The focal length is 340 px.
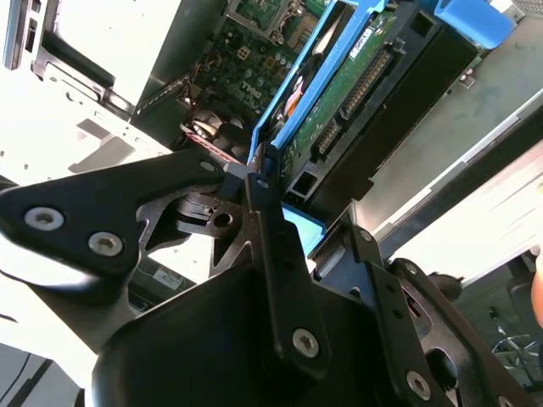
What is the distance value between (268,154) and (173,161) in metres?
0.052

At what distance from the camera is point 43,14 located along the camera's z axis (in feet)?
0.787

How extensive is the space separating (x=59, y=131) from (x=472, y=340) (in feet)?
1.868

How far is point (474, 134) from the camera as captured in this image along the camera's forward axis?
0.966ft

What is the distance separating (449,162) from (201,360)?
1.002 ft

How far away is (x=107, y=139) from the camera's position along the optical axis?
447mm

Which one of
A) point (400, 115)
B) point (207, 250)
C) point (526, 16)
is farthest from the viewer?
point (207, 250)

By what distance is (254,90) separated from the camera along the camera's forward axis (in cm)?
39.7

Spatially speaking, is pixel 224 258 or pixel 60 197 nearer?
pixel 60 197

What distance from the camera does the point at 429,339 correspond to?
105 millimetres

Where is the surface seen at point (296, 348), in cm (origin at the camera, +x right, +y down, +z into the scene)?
(0.5, 2.8, 6.4)

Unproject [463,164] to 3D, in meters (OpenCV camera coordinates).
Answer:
(0.148, -0.029, 0.255)

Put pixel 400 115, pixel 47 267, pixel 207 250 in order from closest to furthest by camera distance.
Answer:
1. pixel 47 267
2. pixel 400 115
3. pixel 207 250

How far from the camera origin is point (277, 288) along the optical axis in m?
0.075

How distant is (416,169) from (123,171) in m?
0.323

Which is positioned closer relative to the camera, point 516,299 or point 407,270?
point 407,270

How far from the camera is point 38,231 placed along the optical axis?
6.4cm

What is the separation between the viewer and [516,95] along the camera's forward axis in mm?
273

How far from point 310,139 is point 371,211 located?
0.269 meters

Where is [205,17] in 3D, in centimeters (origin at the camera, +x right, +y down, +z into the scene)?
(-6.1, -17.3, 31.2)

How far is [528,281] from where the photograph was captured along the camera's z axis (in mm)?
659

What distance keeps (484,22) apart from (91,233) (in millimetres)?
113
